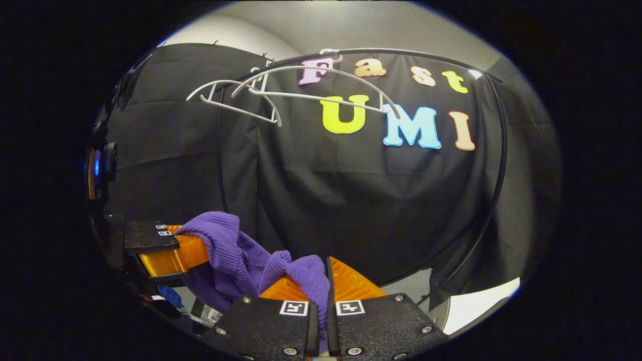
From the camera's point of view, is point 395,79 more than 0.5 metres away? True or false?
true
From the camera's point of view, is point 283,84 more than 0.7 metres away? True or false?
true
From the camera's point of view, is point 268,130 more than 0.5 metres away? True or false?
true
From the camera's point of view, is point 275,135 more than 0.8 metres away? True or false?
true
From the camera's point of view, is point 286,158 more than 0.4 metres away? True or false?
true
